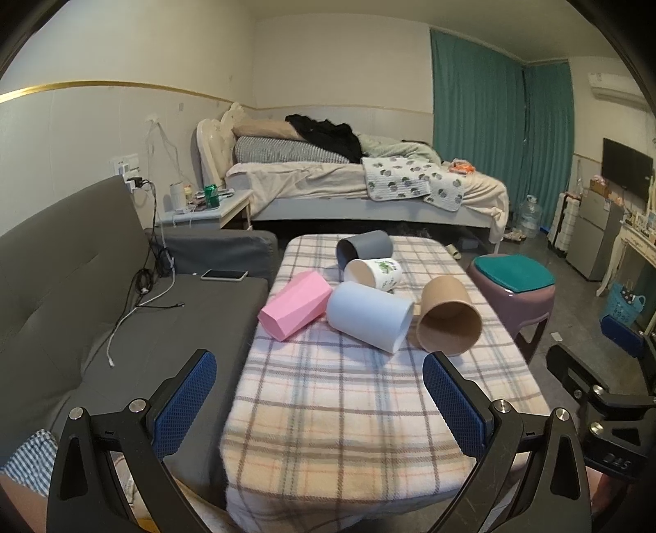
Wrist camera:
With zero at the image's left edge, would a horizontal ruler reading at the grey cup located at (363, 248) exceed one at the phone located at (224, 275)?
[a] no [b] yes
b
With 12 o'clock as straight ahead, which is closer to the direction of the phone located at (224, 275) for a viewer in front of the camera looking back at it: 3 o'clock or 9 o'clock?
[a] 9 o'clock [b] 3 o'clock
b
